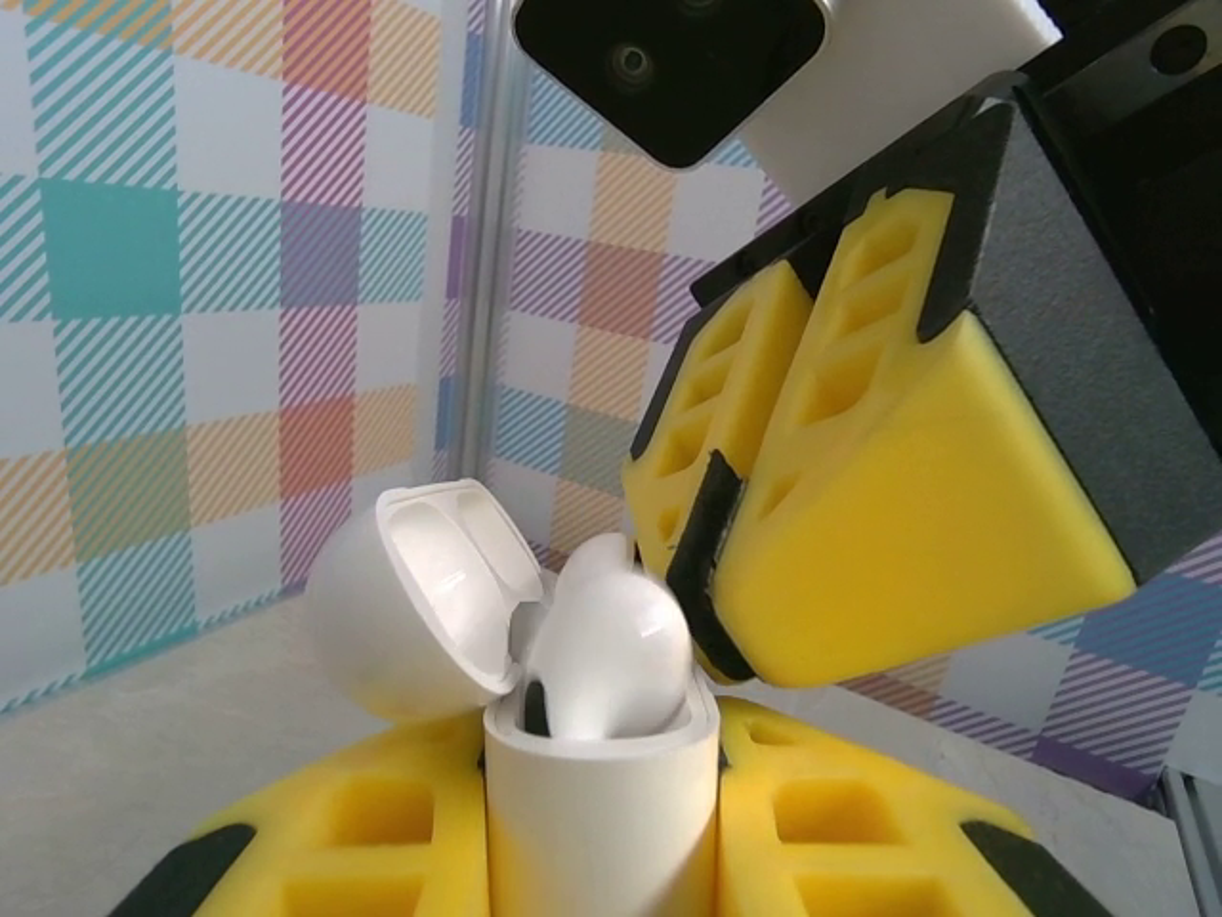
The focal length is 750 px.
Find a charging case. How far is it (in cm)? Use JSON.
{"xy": [417, 587], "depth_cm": 5.9}
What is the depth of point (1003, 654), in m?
0.662
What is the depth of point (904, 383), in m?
0.072
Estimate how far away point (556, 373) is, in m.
0.838
